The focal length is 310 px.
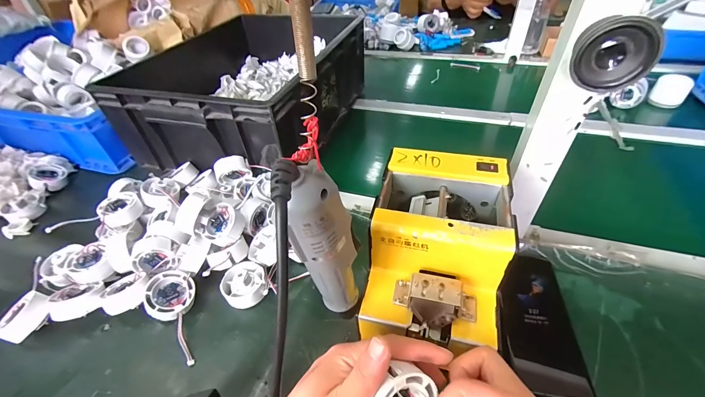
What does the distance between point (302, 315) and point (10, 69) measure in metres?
0.797

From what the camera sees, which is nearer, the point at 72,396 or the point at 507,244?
the point at 507,244

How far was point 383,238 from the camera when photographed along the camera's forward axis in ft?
0.952

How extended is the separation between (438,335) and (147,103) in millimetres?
515

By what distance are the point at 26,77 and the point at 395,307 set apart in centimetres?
87.7

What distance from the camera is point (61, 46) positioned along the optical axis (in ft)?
2.180

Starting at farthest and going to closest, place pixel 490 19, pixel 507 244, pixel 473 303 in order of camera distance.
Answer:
pixel 490 19 → pixel 473 303 → pixel 507 244

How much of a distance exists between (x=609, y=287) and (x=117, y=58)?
90.7cm

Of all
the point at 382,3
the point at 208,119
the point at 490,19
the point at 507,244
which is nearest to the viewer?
the point at 507,244

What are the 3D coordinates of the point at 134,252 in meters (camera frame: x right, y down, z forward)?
(-0.284, 0.071, 0.405)

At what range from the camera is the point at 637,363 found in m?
0.318

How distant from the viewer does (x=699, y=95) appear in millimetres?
677

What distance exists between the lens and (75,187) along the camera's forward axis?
627 mm

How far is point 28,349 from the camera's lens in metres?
0.367

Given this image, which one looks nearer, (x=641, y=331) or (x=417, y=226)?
(x=417, y=226)

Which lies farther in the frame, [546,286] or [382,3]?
[382,3]

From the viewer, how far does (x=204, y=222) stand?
1.346 ft

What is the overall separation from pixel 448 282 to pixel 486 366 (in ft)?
0.233

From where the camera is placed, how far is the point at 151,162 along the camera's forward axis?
1.948 feet

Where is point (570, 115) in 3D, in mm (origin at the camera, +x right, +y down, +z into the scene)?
(211, -80, 304)

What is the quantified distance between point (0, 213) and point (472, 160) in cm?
76.2

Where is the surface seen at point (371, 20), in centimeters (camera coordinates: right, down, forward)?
(7.1, -65.5, 115.8)

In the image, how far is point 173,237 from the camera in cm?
42.3
